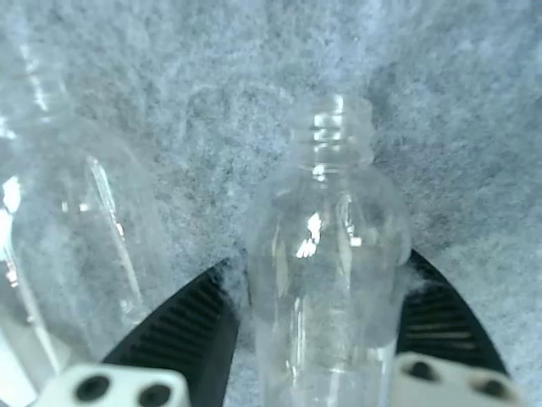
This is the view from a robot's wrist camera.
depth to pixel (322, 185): 104 millimetres.
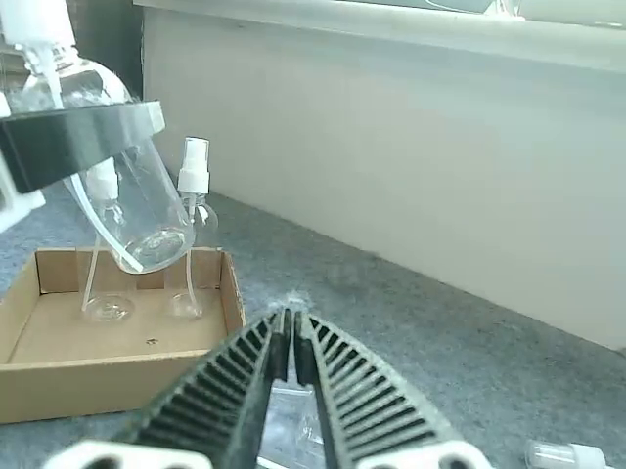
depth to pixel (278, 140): 573 millimetres.
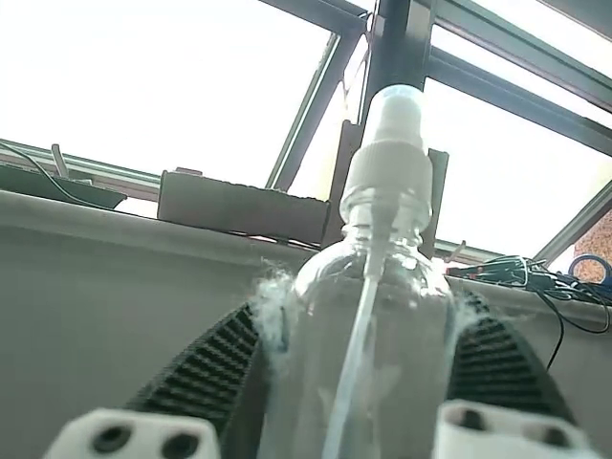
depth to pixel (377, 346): 113 millimetres.
